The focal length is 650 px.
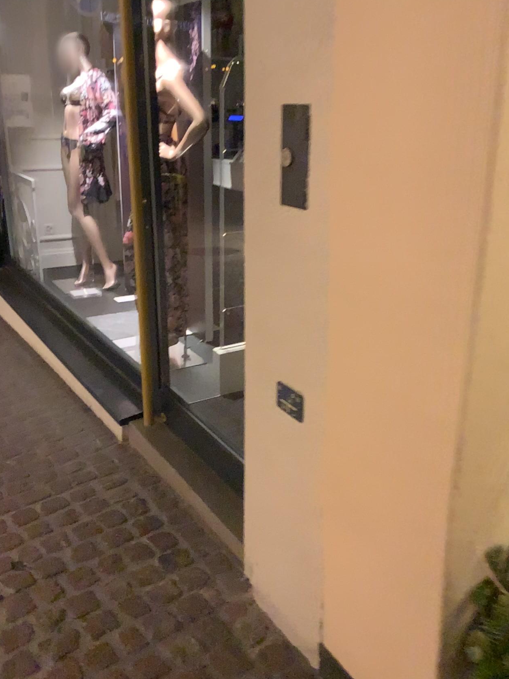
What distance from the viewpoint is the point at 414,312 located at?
1.10 m

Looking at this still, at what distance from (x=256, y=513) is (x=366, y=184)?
3.37 ft

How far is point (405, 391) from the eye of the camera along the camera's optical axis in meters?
1.16

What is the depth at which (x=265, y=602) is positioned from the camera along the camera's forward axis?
1.87m

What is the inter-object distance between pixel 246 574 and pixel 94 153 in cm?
347

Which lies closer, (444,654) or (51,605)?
(444,654)

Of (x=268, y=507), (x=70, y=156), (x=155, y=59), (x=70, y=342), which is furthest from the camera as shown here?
(x=70, y=156)

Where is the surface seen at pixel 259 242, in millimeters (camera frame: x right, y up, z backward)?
(11, 230, -1519)

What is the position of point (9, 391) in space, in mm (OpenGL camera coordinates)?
(-1323, -281, -3509)

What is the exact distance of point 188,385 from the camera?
3146 millimetres

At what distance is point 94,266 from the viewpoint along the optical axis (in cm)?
481

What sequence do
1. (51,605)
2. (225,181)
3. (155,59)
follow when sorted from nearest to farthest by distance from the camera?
(51,605) < (155,59) < (225,181)

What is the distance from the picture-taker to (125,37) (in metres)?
2.22

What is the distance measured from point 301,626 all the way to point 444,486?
81cm

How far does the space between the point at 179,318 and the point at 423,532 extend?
171cm

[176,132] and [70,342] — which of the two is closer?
[176,132]

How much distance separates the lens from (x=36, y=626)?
6.06 ft

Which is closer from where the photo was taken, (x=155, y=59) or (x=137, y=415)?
(x=155, y=59)

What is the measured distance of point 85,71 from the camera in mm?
4408

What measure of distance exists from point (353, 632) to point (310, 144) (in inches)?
42.8

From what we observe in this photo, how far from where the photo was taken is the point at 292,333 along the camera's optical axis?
150cm

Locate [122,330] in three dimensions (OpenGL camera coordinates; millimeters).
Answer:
(-724, 49, -3542)

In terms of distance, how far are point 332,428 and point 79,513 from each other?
132cm
